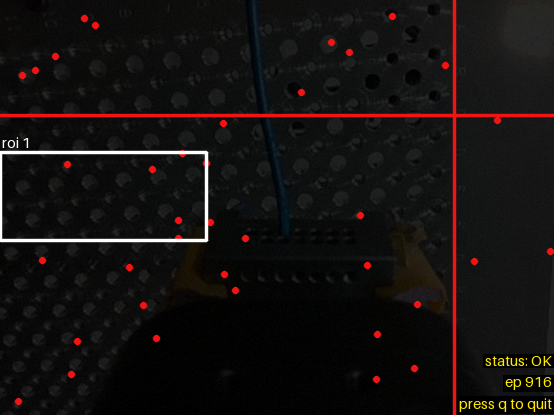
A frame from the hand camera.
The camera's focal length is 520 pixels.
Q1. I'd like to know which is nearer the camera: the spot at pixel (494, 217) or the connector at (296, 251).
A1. connector at (296, 251)

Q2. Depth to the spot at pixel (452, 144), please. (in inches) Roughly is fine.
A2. 11

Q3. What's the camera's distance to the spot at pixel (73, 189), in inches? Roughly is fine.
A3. 12

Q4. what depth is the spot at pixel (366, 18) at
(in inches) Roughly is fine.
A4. 11

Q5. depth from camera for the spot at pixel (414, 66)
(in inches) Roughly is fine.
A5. 11

